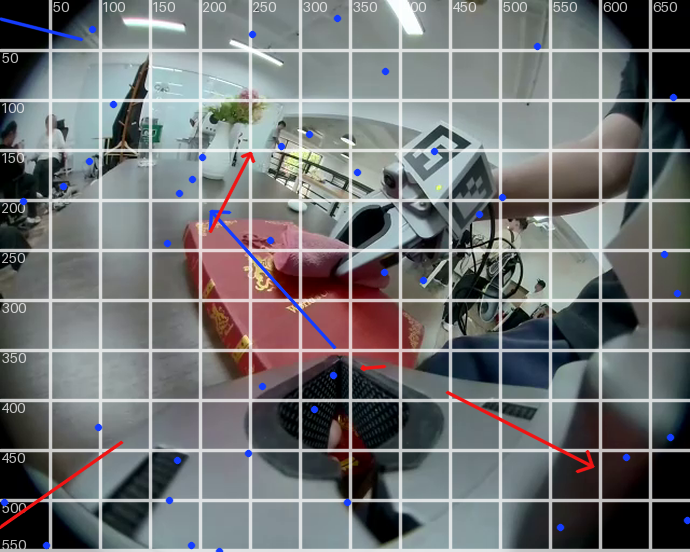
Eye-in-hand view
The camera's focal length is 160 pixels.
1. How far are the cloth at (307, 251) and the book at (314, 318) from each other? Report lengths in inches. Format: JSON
{"result_in": 2.4}
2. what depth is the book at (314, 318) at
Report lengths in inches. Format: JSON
{"result_in": 5.4}
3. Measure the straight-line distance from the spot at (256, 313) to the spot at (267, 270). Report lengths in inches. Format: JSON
{"result_in": 1.9}
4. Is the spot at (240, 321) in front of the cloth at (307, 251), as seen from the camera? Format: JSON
{"result": true}
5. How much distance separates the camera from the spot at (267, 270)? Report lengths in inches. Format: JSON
{"result_in": 6.1}
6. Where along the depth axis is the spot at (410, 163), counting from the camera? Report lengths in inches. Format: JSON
{"result_in": 5.2}
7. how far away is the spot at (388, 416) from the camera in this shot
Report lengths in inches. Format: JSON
{"result_in": 2.4}
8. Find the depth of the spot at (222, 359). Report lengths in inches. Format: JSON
{"result_in": 4.1}
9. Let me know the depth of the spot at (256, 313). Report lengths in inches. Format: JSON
{"result_in": 4.9}
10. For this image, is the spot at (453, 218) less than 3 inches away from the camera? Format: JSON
{"result": false}
